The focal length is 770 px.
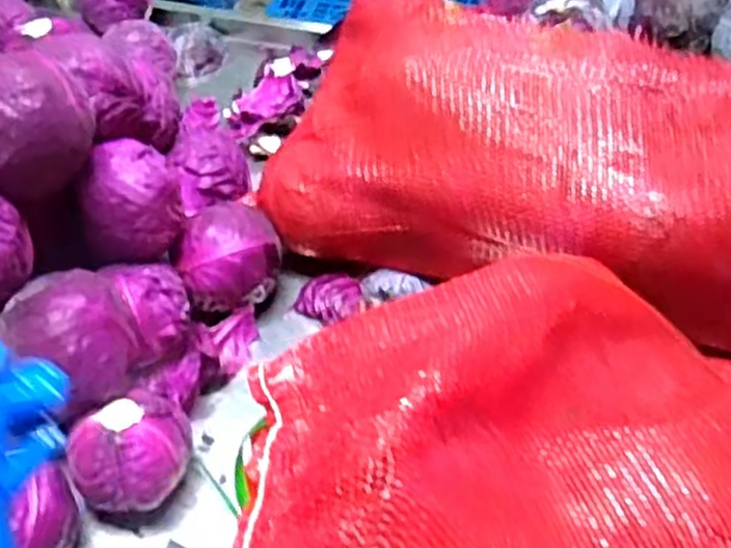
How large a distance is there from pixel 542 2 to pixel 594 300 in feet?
1.32

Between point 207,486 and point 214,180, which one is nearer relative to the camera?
point 207,486

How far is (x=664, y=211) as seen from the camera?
2.106 feet

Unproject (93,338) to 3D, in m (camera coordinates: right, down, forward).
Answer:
(-0.215, 0.051, 0.604)

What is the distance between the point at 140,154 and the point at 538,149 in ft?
1.18

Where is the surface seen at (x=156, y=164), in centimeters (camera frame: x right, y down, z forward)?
(-19.3, -10.1, 70.3)

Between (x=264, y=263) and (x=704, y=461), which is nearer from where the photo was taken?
(x=704, y=461)

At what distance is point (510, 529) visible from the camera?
45.0cm

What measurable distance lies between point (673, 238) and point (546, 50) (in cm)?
20.9

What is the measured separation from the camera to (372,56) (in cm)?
74.0

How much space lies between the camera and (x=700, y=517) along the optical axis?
46.6 centimetres

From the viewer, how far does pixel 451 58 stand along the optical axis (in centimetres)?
71.4

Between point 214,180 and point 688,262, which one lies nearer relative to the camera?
point 688,262

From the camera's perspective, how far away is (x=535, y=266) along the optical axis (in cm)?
57.4

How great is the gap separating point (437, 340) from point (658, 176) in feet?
0.97

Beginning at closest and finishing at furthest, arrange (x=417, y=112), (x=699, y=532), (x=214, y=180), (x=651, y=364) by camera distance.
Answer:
1. (x=699, y=532)
2. (x=651, y=364)
3. (x=417, y=112)
4. (x=214, y=180)

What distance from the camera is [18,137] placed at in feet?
1.92

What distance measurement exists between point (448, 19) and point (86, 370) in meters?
0.47

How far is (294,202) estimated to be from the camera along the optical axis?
2.540ft

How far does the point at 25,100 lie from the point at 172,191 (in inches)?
6.36

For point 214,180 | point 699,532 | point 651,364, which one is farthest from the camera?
point 214,180

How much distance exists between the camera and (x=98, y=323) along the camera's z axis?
0.61 metres

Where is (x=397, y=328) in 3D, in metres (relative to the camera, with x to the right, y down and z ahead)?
(0.021, 0.036, 0.509)
